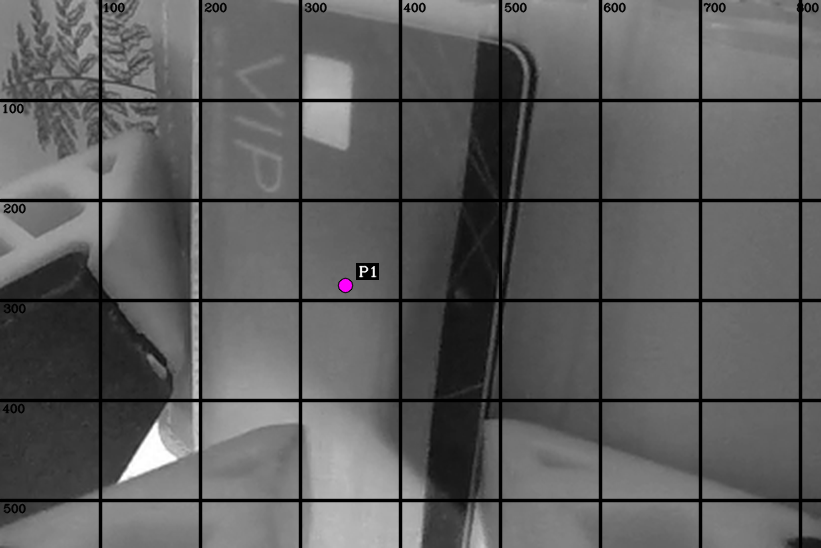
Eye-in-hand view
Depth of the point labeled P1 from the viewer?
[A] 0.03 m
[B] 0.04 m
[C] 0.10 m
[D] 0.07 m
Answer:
C
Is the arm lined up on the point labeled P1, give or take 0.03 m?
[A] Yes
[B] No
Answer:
A
